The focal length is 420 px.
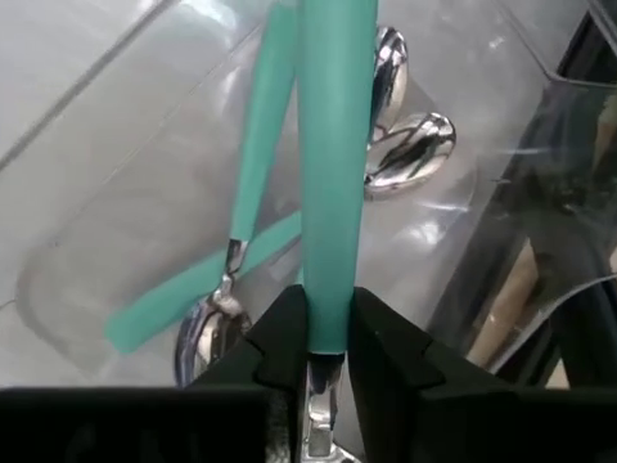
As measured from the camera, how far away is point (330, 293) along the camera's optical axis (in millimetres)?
91

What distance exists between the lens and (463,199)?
0.793 feet

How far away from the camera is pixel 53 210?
194mm

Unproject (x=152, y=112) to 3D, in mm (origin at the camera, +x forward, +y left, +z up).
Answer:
(198, 76, 58)

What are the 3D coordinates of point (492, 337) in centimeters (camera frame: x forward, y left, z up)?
(23.8, -10.3, -6.0)

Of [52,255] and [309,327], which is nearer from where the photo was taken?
[309,327]

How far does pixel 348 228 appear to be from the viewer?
0.09 m

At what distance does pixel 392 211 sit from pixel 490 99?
8.3cm

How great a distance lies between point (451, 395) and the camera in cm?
5.5

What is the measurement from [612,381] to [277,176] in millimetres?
163

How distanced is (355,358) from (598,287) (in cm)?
13.1

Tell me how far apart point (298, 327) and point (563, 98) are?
229mm

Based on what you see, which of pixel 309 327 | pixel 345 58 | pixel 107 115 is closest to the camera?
pixel 345 58

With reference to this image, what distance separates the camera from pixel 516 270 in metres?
0.23

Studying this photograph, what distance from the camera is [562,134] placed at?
0.757ft

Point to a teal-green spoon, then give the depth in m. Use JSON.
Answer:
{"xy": [332, 169], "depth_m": 0.082}

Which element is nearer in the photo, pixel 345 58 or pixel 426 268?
pixel 345 58

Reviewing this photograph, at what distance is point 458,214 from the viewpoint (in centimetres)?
24.2
